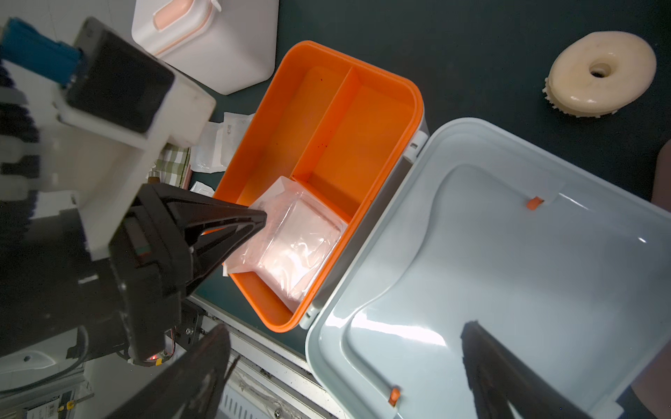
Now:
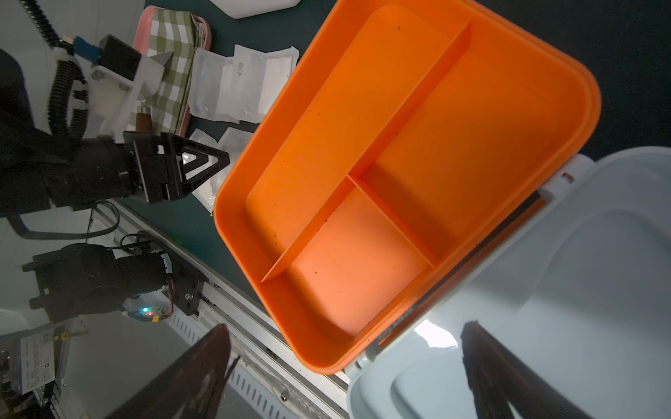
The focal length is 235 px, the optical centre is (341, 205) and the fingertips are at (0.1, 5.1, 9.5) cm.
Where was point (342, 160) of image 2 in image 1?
[290, 169]
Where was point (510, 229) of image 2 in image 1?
[396, 191]
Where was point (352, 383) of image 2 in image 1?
[309, 337]
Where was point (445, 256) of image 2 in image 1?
[354, 213]
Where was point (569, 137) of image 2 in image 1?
[409, 122]
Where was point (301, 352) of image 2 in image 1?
[268, 320]
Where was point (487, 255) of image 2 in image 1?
[384, 212]
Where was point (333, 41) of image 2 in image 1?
[279, 94]
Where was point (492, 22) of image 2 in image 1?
[360, 66]
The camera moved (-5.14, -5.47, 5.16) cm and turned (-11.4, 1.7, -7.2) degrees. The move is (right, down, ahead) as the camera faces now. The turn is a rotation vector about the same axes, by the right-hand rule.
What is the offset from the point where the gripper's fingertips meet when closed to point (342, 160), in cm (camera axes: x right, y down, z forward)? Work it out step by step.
Same point in image 1: (290, 169)
Lens distortion: small
Corrected for the turn = (290, 169) rotated by (11.4, -1.7, 7.2) degrees = (288, 112)
Parallax in x = 288 - 342 = -54 px
Pixels from centre = 288 - 341 = -53 px
Depth = (focal length * move right - pixels from centre * move ahead) / parallax = (235 * (-5.14) - (-53) * 5.16) / (-54) = (-1207.9 - (-273.48)) / (-54) = -934.42 / (-54) = 17.3 cm
Right of the camera ~ 0.1 cm
Down from the camera ~ -3.1 cm
Offset = (right, down, depth) - fingertips = (0.1, -3.1, 17.3) - (0.1, 5.1, 9.5) = (0.0, -8.2, 7.8) cm
Is that point where the fingertips would close? no
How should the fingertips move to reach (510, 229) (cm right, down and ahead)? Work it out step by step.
Same point in image 1: (396, 191)
Lens distortion: small
Corrected for the turn = (396, 191) rotated by (11.4, -1.7, 7.2) degrees = (395, 150)
Parallax in x = 395 - 510 = -115 px
Pixels from centre = 395 - 341 = 54 px
Depth = (focal length * move right - pixels from centre * move ahead) / parallax = (235 * (-5.14) - 54 * 5.16) / (-115) = (-1207.9 - 278.64) / (-115) = -1486.54 / (-115) = 12.9 cm
Right of the camera = (x - centre x) * depth / focal length = (510 - 341) * 12.9 / 235 = 9.3 cm
Down from the camera = (y - centre y) * depth / focal length = (229 - 205) * 12.9 / 235 = 1.3 cm
Offset = (right, down, depth) - fingertips = (9.3, 1.3, 12.9) - (0.1, 5.1, 9.5) = (9.2, -3.8, 3.4) cm
Is that point where the fingertips would close? no
